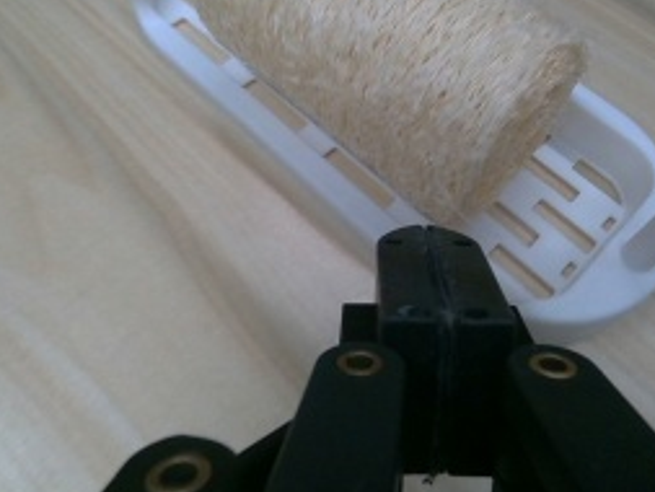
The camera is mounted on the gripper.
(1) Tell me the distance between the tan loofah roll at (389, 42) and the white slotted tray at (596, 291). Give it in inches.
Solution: 2.6in
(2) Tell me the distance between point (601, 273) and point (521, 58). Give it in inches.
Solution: 2.0in
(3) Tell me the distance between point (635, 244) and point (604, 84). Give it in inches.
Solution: 2.7in
